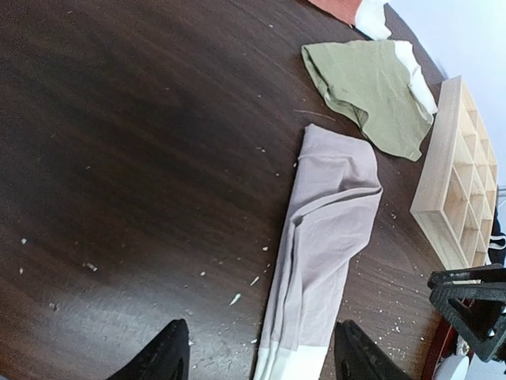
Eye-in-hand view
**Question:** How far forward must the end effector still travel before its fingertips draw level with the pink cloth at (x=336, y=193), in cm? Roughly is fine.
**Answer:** Roughly 15cm ahead of the tips.

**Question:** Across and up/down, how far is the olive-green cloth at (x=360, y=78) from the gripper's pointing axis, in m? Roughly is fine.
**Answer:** Move 0.12m right and 0.10m up.

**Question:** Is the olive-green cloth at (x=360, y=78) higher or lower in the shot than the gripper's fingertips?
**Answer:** In the shot, the olive-green cloth at (x=360, y=78) appears higher than the gripper's fingertips.

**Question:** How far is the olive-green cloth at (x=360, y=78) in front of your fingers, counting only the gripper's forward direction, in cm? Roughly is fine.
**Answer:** The olive-green cloth at (x=360, y=78): 27cm.

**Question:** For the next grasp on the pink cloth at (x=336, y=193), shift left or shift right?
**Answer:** Right!

